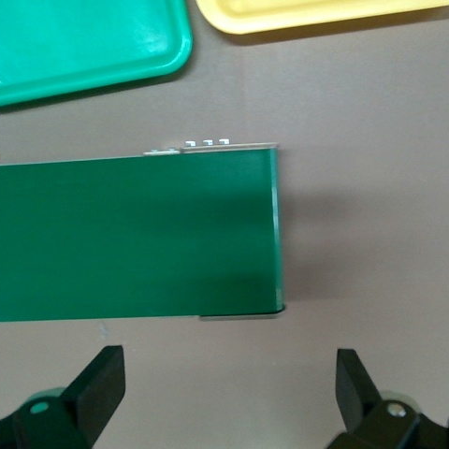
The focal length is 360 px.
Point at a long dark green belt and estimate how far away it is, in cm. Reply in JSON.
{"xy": [115, 238], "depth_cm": 32.3}
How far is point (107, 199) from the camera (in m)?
0.315
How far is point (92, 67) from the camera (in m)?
0.351
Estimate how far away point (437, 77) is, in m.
0.346
